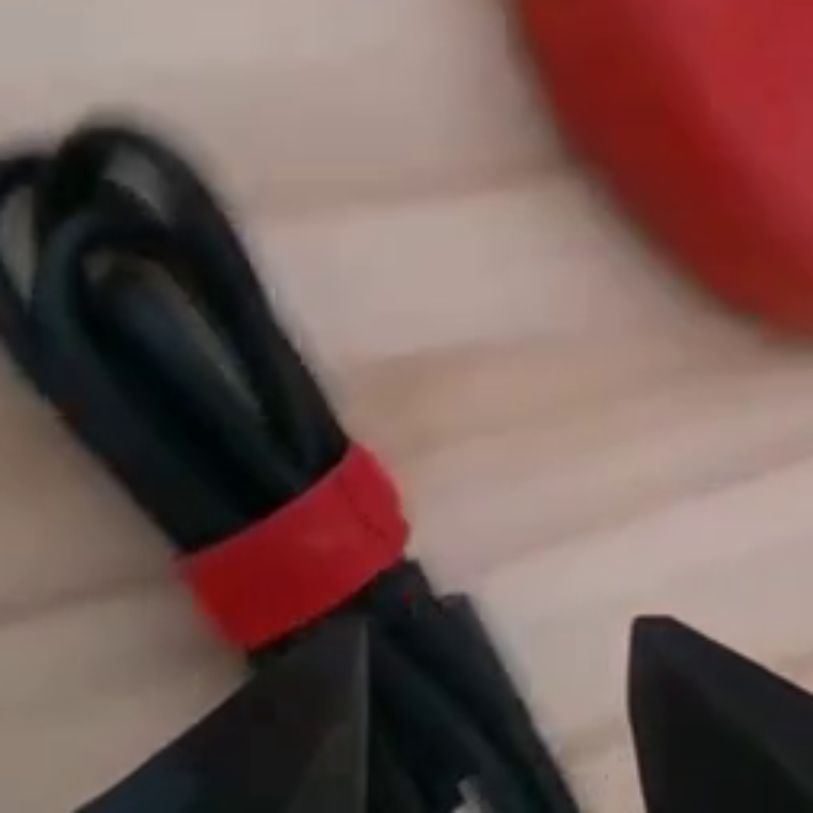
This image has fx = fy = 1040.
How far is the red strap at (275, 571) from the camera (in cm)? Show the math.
Physical size ~ 2.8 cm
Opposite edges: (208, 617), (394, 492)
Apparent size = sqrt((394 - 208)**2 + (617 - 492)**2) = 224 px
Distance from the camera = focal length * physical size / apparent size = 1040 * 2.8 / 224 = 13.0 cm
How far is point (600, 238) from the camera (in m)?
0.171
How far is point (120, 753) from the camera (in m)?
0.139
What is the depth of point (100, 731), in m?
0.138
